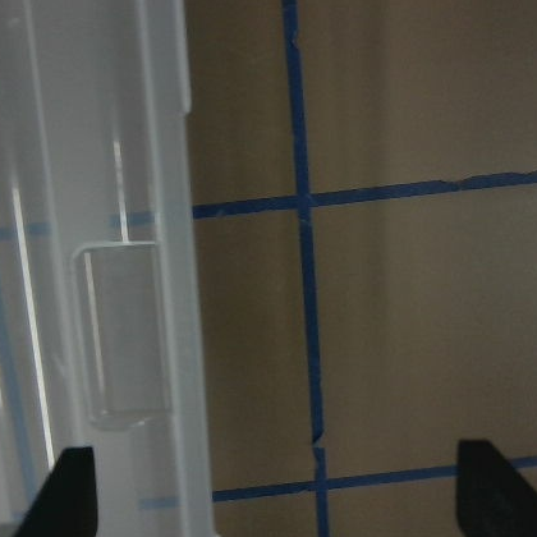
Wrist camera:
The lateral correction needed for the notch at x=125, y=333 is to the left.
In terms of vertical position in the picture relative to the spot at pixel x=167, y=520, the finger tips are further up.
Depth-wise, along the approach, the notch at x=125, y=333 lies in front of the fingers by 295 mm.
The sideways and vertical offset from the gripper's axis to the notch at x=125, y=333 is 92 mm to the left and 45 mm down.
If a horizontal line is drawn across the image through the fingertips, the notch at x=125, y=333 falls above it.
